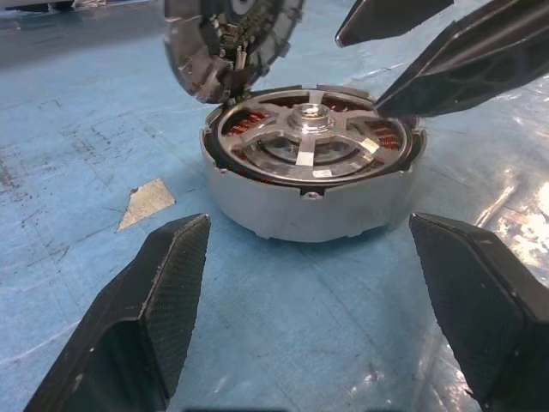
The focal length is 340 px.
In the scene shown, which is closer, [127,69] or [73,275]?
[73,275]

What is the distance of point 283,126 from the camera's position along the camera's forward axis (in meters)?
0.14

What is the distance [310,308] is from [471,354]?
53 millimetres

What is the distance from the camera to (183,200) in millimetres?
161

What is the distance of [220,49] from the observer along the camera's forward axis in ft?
0.46

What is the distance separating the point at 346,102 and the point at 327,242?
0.07 m

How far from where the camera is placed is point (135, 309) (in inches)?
2.41

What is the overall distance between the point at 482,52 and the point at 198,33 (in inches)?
3.72

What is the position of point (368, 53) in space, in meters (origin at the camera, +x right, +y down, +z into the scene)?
(0.090, -0.148, 0.325)

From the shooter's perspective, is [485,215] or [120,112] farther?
[120,112]

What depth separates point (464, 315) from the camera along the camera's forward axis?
0.244ft

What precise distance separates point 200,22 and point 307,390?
129 mm

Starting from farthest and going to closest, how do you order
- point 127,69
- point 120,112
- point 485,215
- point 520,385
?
point 127,69
point 120,112
point 485,215
point 520,385

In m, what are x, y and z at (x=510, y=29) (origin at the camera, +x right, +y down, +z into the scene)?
(0.058, -0.044, 0.083)

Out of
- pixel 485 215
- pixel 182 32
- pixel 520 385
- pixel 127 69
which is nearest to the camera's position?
pixel 520 385

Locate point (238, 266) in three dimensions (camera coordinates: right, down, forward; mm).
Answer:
(-14, 22, 129)

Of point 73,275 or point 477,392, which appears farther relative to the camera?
point 73,275

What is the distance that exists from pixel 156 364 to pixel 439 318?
0.07m

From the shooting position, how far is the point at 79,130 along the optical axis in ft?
0.72

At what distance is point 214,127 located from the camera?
5.65 inches

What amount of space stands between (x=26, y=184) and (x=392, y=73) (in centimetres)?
27.2

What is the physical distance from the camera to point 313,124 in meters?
0.14

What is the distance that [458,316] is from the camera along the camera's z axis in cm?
7.7
